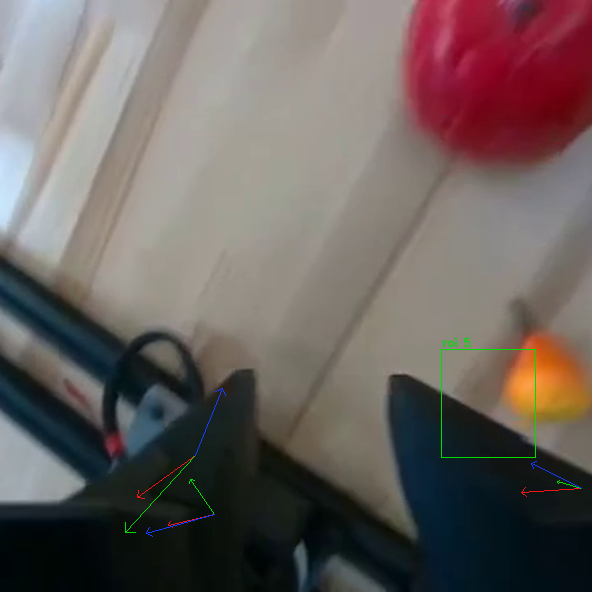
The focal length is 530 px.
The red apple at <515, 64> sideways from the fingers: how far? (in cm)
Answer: right 6.5
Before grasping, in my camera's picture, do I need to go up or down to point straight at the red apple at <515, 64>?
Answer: up
